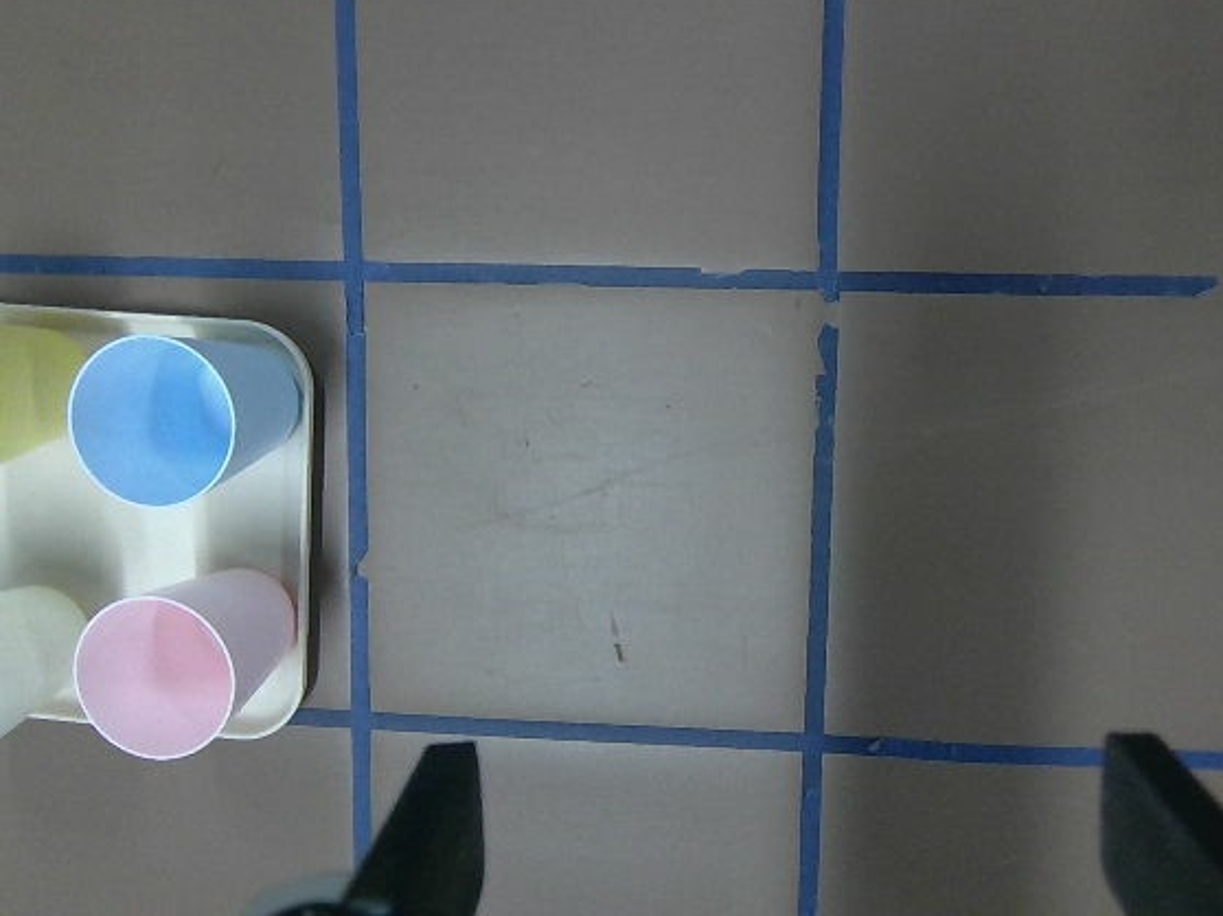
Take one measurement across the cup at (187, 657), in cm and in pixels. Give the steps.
True span ~ 7.3 cm
Edges: (167, 588), (212, 739)
Apparent span = sqrt((212 - 167)**2 + (739 - 588)**2) = 158 px
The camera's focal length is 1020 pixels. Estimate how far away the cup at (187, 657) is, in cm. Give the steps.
Distance from the camera = focal length * true span / apparent span = 1020 * 7.3 / 158 = 47.1 cm
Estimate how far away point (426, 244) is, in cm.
51.4
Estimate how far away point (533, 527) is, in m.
0.528
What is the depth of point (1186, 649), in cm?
51.1
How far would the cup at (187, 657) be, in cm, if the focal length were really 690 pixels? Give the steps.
Distance from the camera = focal length * true span / apparent span = 690 * 7.3 / 158 = 31.9 cm
